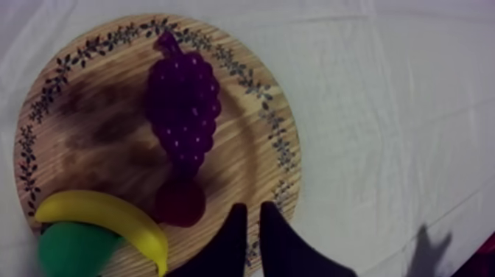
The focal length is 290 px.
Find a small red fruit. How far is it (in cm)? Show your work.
Location: (178, 203)
Endpoints: (154, 199), (206, 205)
Size in pixels = sqrt((206 - 154)^2 + (205 - 199)^2) = 52 px
Actual size ≈ 5.5 cm
Depth = focal length * actual size / size in pixels = 290 * 5.5 / 52 = 30.7 cm
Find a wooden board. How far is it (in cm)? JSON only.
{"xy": [243, 158], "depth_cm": 30.4}
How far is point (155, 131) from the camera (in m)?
0.284
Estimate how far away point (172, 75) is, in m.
0.281
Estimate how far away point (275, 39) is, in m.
0.318
